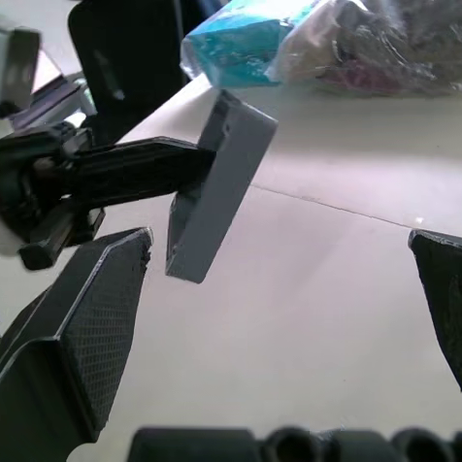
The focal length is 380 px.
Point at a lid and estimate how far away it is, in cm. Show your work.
Position in the image: (224, 184)
Endpoints: (169, 275), (251, 106)
Size in pixels = sqrt((251 - 169)^2 + (275 - 106)^2) = 188 px
Actual size ≈ 9.1 cm
Depth = focal length * actual size / size in pixels = 380 * 9.1 / 188 = 18.4 cm
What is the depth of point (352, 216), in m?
0.309
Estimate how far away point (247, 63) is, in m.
0.537
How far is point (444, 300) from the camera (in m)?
0.085
